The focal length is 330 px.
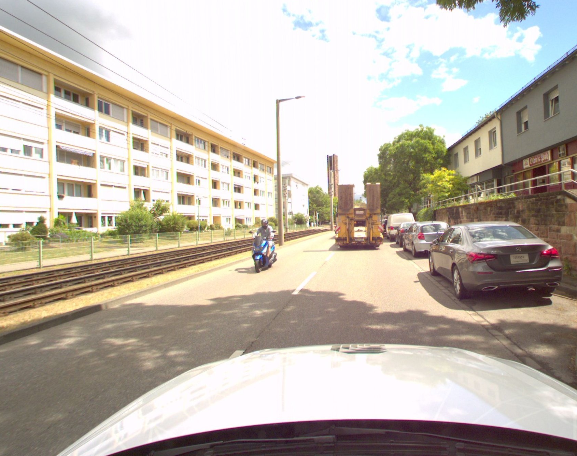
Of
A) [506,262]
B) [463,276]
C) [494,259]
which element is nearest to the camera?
[506,262]

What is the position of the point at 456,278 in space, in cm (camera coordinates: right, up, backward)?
(326, -99, -595)

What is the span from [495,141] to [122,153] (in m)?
33.9

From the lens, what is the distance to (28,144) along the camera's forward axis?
28.6 m

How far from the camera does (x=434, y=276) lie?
831 cm

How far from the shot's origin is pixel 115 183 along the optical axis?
35523mm

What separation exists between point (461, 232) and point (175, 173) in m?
40.9

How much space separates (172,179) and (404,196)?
28398 mm

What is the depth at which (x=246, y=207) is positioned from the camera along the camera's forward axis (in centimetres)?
6088

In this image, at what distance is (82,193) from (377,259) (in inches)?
1180

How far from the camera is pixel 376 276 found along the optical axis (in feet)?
29.0

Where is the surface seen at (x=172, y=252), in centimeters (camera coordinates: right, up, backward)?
(-680, -144, -2212)

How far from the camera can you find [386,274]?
903 cm

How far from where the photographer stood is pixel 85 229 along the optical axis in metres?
32.3

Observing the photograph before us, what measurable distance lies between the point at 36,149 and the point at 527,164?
113 ft

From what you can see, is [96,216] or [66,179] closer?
[66,179]

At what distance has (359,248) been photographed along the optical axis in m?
17.9

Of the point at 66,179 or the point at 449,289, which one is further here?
the point at 66,179

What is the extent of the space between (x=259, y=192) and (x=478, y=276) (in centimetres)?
6134

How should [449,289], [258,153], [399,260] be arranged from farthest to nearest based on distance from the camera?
[258,153] > [399,260] > [449,289]

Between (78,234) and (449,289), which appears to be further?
(78,234)

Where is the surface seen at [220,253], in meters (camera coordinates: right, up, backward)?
(-3.77, -1.47, -20.71)

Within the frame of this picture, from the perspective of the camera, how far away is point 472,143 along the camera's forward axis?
22.3 metres
